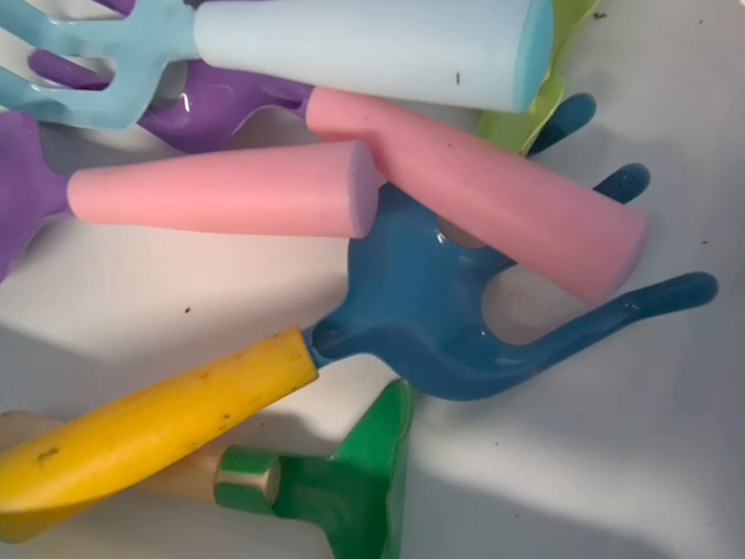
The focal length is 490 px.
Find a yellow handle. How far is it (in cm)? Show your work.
Pixel: (156, 429)
Opposite edges: (129, 395), (161, 471)
Span in pixels = sqrt((161 - 129)**2 + (471 - 395)**2) = 82 px
True span ~ 2.1 cm
Distance from the camera = focal length * true span / span in pixels = 490 * 2.1 / 82 = 12.5 cm
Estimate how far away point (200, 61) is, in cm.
15.4
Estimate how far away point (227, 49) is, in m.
0.143
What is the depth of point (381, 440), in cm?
14.8
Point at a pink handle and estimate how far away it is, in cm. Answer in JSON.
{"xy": [215, 189], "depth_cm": 13.8}
